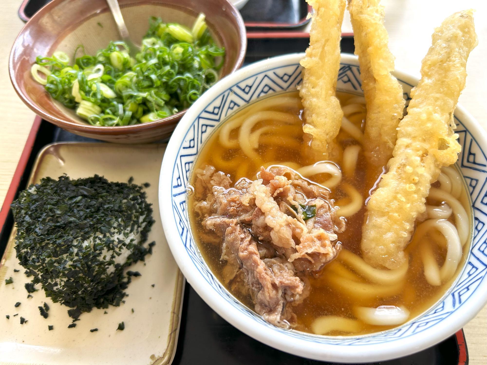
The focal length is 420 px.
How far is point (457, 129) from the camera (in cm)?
24.2
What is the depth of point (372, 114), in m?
0.26
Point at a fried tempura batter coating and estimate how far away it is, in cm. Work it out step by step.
Location: (419, 144)
Edges: (377, 265), (466, 10)
Size in the image = sqrt((466 - 377)**2 + (265 - 10)**2) = 270 px
Actual size ~ 15.0 cm
Depth = focal length * actual size / size in the image = 420 * 15.0 / 270 = 23.3 cm
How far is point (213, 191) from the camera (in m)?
0.26
